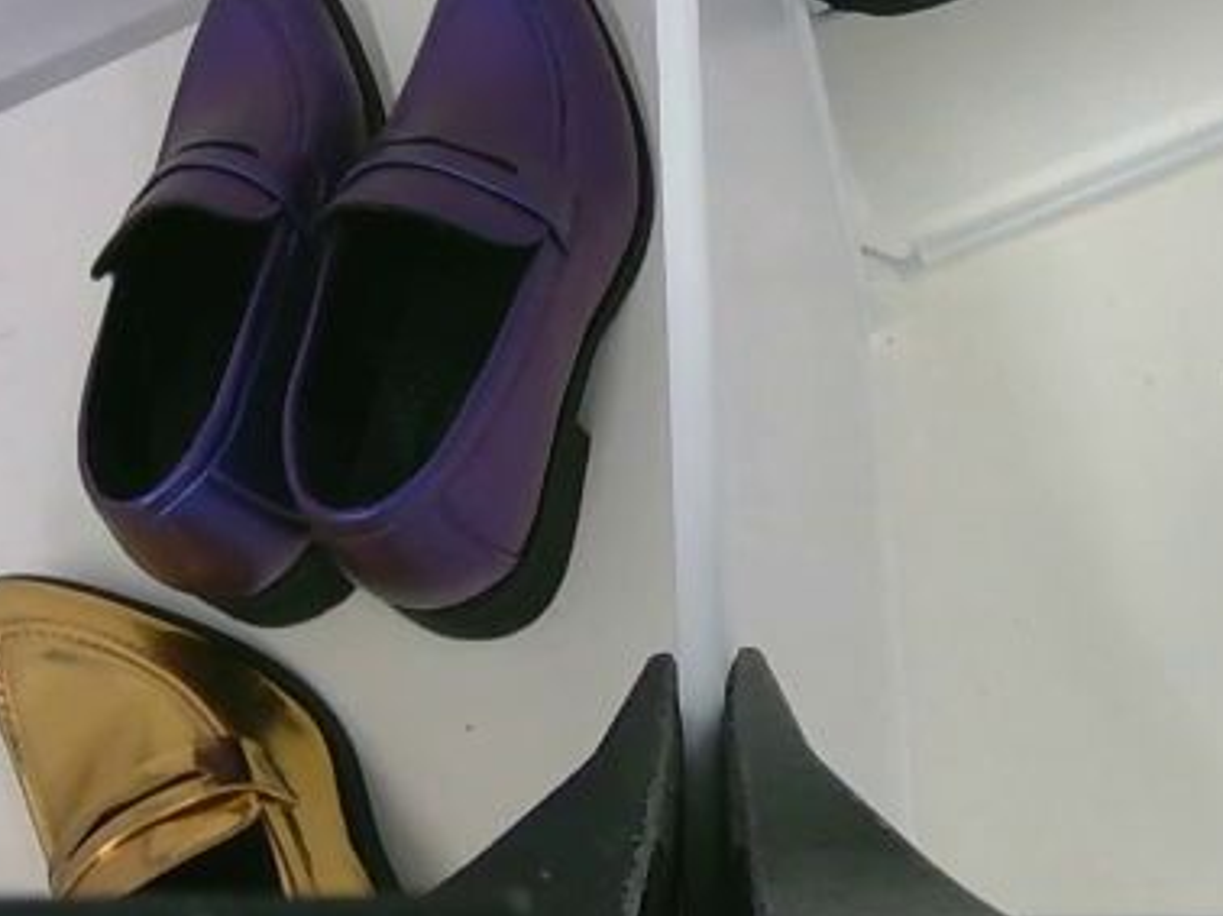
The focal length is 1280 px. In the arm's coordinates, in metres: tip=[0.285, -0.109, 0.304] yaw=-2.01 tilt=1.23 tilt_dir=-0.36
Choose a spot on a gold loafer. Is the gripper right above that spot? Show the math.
Gold loafer: at (176, 765)
Where the gripper would land: (910, 870)
Error right in the image ≈ -0.237 m
Error up in the image ≈ 0.034 m
Image right, in the arm's axes = (cos(yaw), sin(yaw)) = (cos(-2.01), sin(-2.01)) = (-0.425, -0.905)
Image up, in the arm's axes = (-sin(yaw), cos(yaw)) = (0.905, -0.425)
Move = error right × image right + error up × image up = -0.237 × (-0.425, -0.905) + 0.034 × (0.905, -0.425) = (0.131, 0.200) m
Target = tip + move = (0.285, -0.109) + (0.131, 0.200) = (0.416, 0.091) m
Length of the move = √(0.131² + 0.200²) = 0.239 m
Lined up (within 0.02 m)? 0.239 ≥ 0.02, so no
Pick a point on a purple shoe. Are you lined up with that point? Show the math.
Purple shoe: at (279, 101)
Where the gripper would land: (910, 870)
Error right in the image ≈ -0.221 m
Error up in the image ≈ 0.287 m
Image right, in the arm's axes = (cos(yaw), sin(yaw)) = (cos(-2.01), sin(-2.01)) = (-0.425, -0.905)
Image up, in the arm's axes = (-sin(yaw), cos(yaw)) = (0.905, -0.425)
Move = error right × image right + error up × image up = -0.221 × (-0.425, -0.905) + 0.287 × (0.905, -0.425) = (0.354, 0.078) m
Target = tip + move = (0.285, -0.109) + (0.354, 0.078) = (0.639, -0.031) m
Length of the move = √(0.354² + 0.078²) = 0.362 m
Lined up (within 0.02 m)? 0.362 ≥ 0.02, so no
